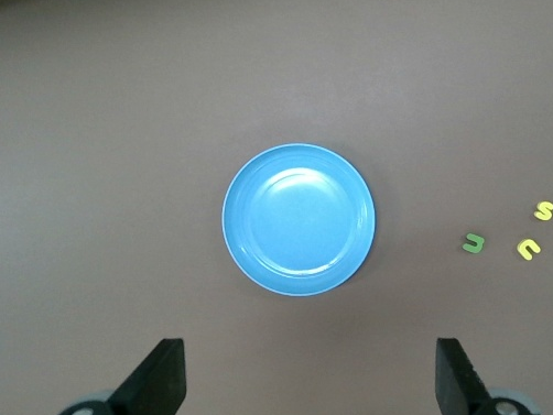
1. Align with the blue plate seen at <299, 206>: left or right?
left
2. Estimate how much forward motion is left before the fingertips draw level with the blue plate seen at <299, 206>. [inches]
16.0in
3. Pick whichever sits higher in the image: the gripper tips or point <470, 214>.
point <470, 214>
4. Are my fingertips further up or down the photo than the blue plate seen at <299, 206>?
down
